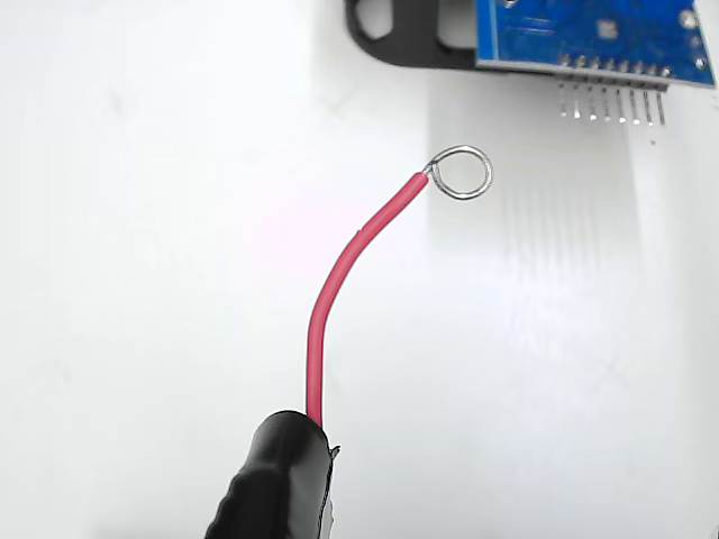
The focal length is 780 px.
Operator: I'd like the distance from the camera to point (223, 110).
a: 33.5 centimetres
b: 22.4 centimetres
Robot: a
Operator: I'd like the distance from the camera to point (695, 229).
a: 30.8 centimetres
b: 16.2 centimetres
Robot: a
Operator: I'd like the distance from the camera to point (132, 481).
a: 27.4 centimetres
b: 59.8 centimetres
Robot: a
Operator: I'd like the distance from the camera to point (621, 110).
a: 64.9 centimetres
b: 33.0 centimetres
c: 16.8 centimetres
Robot: b
Operator: I'd like the distance from the camera to point (615, 353).
a: 48.7 centimetres
b: 28.9 centimetres
Robot: b
